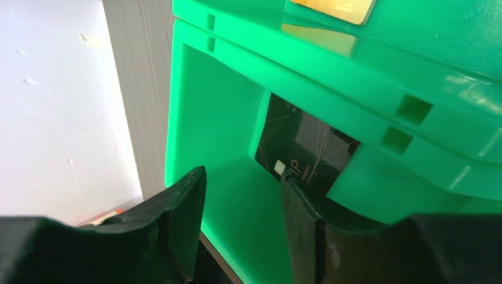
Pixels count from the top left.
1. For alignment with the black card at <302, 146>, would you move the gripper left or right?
Right.
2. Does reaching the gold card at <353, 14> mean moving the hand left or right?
Right.
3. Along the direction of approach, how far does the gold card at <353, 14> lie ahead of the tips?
Roughly 60 mm.
